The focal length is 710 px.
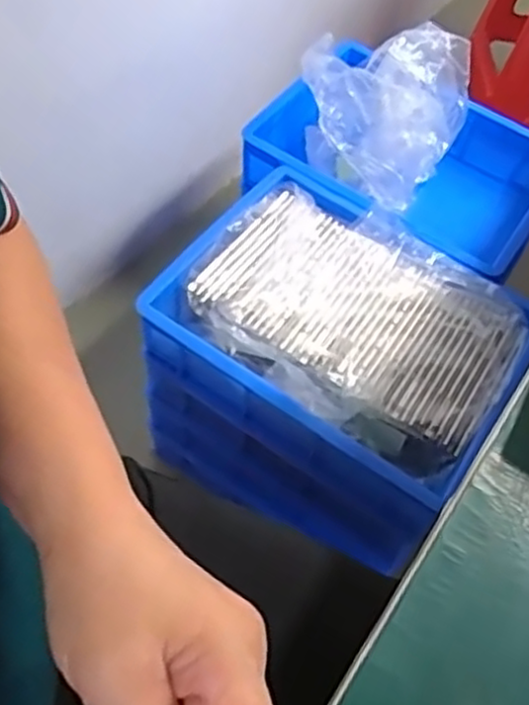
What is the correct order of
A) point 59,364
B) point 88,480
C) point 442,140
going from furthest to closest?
1. point 442,140
2. point 59,364
3. point 88,480

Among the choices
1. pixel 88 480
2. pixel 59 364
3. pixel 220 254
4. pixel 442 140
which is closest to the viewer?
pixel 88 480

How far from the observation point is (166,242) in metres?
1.491

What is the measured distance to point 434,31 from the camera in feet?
3.184

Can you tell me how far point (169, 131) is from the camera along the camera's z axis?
1.498 m

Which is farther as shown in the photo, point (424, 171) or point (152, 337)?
point (424, 171)

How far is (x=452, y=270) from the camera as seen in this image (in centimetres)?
87.2

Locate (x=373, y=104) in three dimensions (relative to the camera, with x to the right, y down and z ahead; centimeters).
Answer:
(15.5, -35.5, 96.8)

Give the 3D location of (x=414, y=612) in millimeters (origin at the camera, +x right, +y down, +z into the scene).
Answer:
(71, 120, 342)

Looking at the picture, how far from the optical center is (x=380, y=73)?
0.988m

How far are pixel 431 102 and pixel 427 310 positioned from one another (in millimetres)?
350

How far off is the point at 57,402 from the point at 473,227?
0.982 metres

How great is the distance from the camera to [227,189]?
146.7 centimetres

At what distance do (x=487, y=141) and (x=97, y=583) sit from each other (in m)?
0.995

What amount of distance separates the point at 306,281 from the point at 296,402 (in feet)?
0.557

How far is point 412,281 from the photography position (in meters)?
0.867

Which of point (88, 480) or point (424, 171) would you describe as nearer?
point (88, 480)

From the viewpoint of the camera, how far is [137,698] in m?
0.254

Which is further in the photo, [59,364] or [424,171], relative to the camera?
[424,171]

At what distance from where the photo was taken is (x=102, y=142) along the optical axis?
1469 mm

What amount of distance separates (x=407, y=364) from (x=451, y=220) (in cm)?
48.5

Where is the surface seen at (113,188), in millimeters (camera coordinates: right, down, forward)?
(-326, -357, 1520)
